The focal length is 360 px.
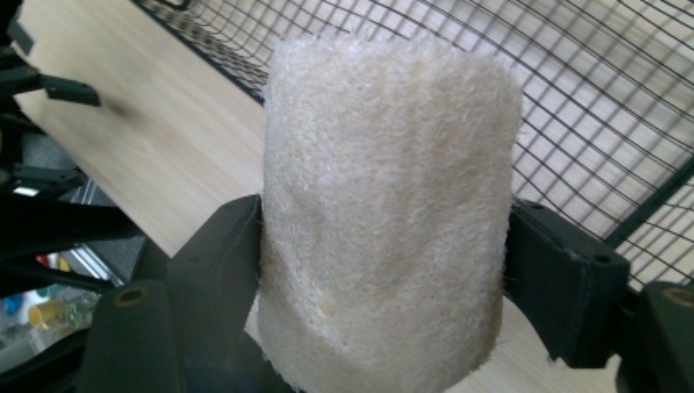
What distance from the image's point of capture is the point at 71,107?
37.7 cm

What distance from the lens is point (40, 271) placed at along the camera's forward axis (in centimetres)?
127.7

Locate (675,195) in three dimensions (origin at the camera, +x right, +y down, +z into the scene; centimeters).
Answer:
(18.2, 0.0, 19.5)

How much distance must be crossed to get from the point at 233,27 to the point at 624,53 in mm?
273

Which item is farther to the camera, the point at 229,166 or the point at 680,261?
the point at 229,166

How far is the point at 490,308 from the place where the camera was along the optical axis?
8.3 cm

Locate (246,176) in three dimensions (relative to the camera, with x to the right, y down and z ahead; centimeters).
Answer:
(-8.5, -1.7, 30.1)

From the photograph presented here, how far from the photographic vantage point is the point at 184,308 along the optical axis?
2.63 inches

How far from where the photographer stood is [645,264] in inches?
8.04

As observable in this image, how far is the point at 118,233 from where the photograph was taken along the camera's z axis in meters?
0.550

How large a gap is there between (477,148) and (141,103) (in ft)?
1.172

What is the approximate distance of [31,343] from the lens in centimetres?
140.2

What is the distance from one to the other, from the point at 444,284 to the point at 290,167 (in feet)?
0.133

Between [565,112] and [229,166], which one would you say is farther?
[229,166]

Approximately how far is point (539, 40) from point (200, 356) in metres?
0.238

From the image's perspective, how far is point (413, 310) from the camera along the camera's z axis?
75 mm

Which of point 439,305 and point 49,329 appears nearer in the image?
point 439,305

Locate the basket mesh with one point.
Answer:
(608, 123)

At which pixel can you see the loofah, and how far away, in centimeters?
[385,187], 6.8 centimeters
